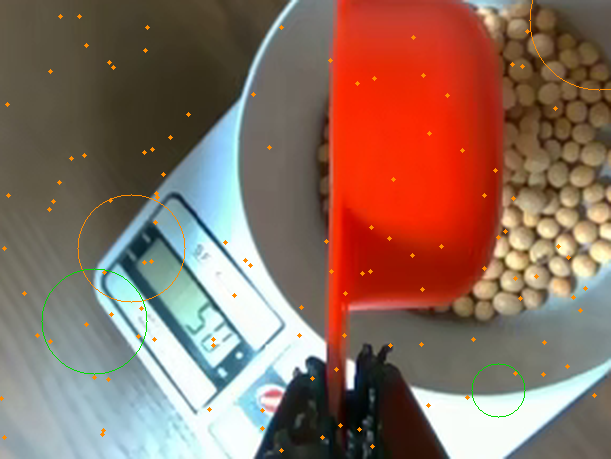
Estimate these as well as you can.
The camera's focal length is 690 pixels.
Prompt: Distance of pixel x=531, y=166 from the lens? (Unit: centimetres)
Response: 19.0 cm

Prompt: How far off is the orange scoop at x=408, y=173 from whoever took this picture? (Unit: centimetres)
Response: 9.8 cm

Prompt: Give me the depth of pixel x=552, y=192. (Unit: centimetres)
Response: 19.3 cm

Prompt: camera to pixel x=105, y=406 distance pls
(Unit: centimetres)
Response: 30.4 cm

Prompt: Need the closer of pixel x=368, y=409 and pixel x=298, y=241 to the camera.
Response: pixel x=368, y=409

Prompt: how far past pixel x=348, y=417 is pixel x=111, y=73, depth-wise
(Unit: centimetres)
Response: 21.6 cm

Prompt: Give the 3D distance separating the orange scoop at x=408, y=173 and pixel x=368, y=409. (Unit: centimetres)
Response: 3.4 cm

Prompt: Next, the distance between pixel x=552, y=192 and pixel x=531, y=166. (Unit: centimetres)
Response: 1.0 cm

